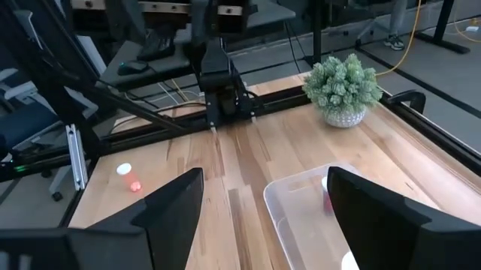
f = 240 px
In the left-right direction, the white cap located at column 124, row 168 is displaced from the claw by 24.8cm to the left.
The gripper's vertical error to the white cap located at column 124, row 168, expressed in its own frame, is 17.2cm down.
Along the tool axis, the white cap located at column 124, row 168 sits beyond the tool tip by 32.3cm.
